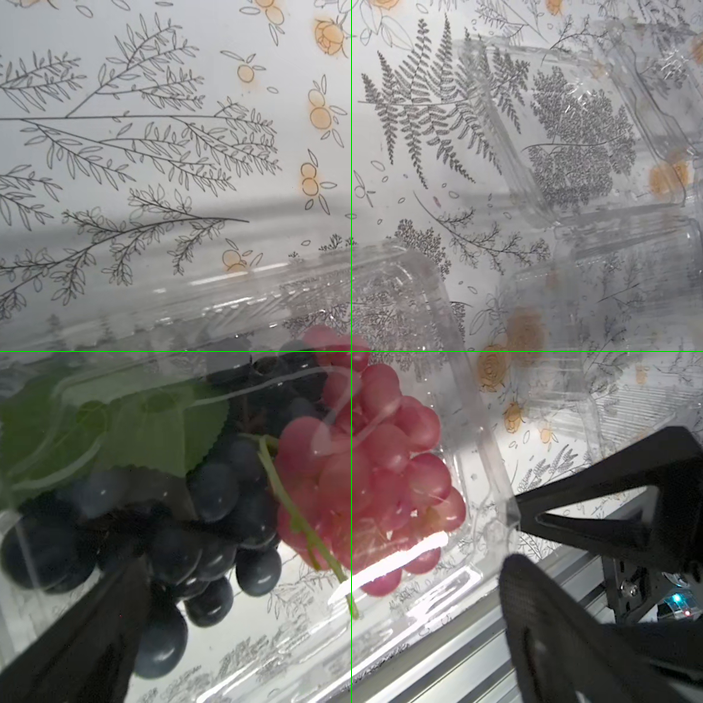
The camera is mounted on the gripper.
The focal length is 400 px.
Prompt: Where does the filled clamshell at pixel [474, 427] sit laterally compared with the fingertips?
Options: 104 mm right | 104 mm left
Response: 104 mm right

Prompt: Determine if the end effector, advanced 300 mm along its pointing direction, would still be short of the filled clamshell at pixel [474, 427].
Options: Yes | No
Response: No

